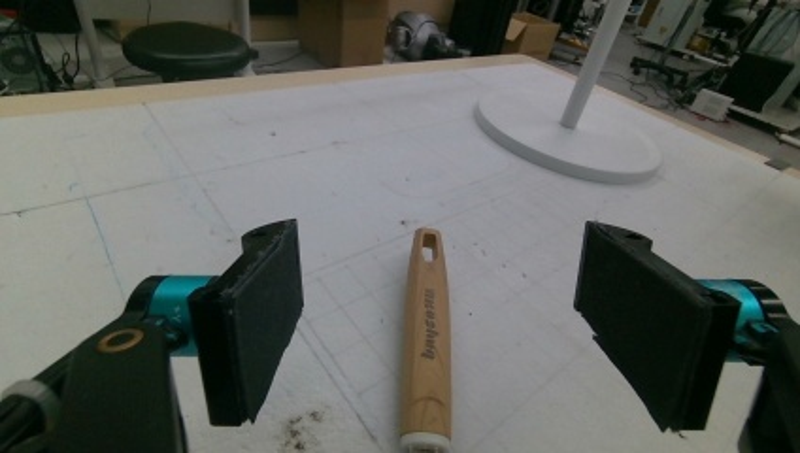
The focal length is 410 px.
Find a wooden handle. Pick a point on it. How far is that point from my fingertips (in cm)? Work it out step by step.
Where the fingertips would meet: pixel (435, 253), depth ≈ 11.4 cm
Wooden handle: pixel (427, 329), depth ≈ 19.5 cm
Forward = object depth - fingertip depth = 19.5 - 11.4 = 8.1 cm
Right of the fingertips ≈ 0.3 cm
Down from the fingertips ≈ 4.1 cm
Distance = √(forward² + right² + down²) = √(8.1² + 0.3² + 4.1²) = 9.1 cm
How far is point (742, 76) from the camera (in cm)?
282.8
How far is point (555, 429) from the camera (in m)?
0.189
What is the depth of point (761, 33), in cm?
288.4
